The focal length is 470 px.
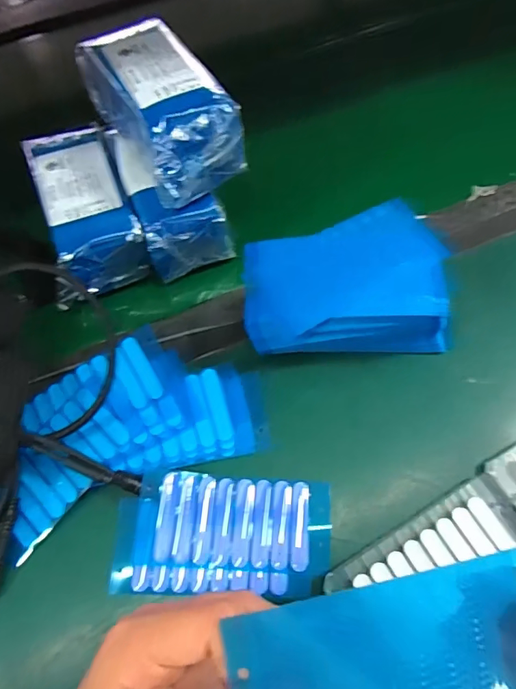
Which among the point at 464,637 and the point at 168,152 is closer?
the point at 464,637

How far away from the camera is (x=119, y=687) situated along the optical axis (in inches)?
6.26

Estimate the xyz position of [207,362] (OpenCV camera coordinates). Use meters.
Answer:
(-0.036, 0.013, 0.332)

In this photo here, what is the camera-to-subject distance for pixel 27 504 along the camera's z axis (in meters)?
0.300

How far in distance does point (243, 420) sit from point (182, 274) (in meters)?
0.128

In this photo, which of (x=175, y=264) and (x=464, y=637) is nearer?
(x=464, y=637)

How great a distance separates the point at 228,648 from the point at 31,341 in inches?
9.22

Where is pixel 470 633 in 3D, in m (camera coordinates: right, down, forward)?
(0.080, 0.109, 0.177)

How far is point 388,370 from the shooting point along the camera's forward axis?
342 millimetres

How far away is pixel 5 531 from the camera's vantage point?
289 millimetres

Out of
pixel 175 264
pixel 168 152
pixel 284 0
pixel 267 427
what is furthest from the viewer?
pixel 284 0

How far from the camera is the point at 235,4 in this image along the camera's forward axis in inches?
26.49

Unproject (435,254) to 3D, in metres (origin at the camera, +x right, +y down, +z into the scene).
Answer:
(0.112, -0.057, 0.295)

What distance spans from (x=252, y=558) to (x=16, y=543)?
0.147 metres

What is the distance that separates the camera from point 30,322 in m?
0.313

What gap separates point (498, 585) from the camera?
18.0 centimetres

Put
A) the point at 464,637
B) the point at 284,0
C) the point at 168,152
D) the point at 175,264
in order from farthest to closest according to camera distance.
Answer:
the point at 284,0, the point at 175,264, the point at 168,152, the point at 464,637

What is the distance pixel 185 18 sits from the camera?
2.167 feet

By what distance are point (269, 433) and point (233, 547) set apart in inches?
2.95

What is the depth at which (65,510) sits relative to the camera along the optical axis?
297mm

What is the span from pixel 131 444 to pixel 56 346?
97mm

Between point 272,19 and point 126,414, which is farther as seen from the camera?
point 272,19

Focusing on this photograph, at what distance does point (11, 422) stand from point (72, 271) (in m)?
0.109
